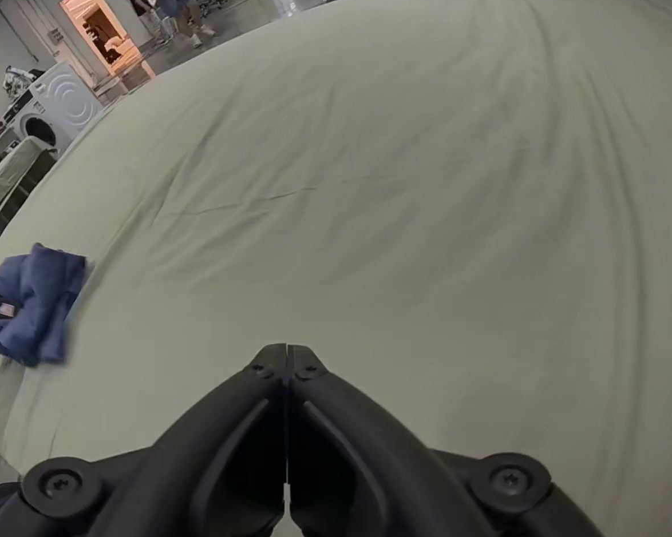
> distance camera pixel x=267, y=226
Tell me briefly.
About 28.8 centimetres from the camera.
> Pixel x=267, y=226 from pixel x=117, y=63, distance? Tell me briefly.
The distance is about 820.9 centimetres.
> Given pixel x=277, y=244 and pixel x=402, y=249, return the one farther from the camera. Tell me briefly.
It's pixel x=277, y=244.
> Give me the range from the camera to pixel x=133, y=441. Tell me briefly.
Roughly 20.4 centimetres.
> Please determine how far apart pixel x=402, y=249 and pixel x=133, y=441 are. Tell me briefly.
It's about 25.5 centimetres.
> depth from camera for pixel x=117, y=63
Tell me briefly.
Roughly 517.7 centimetres.
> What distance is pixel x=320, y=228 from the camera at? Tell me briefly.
It's 26.8 centimetres away.
